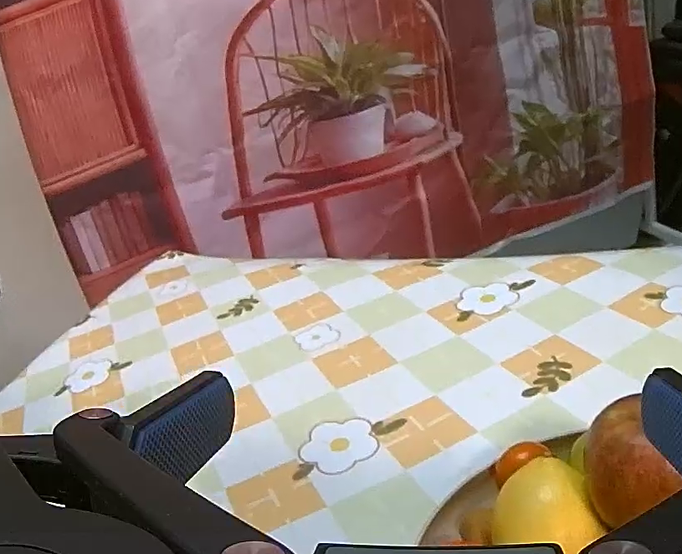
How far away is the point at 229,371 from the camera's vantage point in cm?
53.9

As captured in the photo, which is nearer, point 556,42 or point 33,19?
point 33,19

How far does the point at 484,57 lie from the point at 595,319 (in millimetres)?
765

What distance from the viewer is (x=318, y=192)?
3.547ft

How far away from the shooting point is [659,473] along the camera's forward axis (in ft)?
0.72

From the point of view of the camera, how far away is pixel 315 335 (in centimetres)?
56.1

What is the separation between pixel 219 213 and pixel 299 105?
0.733ft

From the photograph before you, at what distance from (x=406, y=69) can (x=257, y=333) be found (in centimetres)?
65.0

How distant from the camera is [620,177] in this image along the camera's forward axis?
1.29 metres

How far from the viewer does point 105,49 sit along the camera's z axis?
0.87 metres

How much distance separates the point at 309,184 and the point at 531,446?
0.81 metres

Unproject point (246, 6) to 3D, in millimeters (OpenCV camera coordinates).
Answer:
(-161, -423, 921)

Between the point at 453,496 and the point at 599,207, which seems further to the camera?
the point at 599,207

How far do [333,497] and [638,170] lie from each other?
3.965 ft

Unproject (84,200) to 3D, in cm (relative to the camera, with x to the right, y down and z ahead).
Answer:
(-41.4, -11.4, 94.1)

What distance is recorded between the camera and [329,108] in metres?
1.03

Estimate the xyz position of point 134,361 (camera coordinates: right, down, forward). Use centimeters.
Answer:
(-20.6, 8.4, 59.3)

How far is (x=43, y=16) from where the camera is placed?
81.8cm

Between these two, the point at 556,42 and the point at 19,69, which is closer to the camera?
the point at 19,69

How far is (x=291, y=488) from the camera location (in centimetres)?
39.6

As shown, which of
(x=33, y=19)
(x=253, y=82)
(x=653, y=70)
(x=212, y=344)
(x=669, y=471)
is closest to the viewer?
(x=669, y=471)

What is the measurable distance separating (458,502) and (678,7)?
51.68 inches

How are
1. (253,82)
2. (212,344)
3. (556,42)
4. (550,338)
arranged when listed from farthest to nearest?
(556,42)
(253,82)
(212,344)
(550,338)
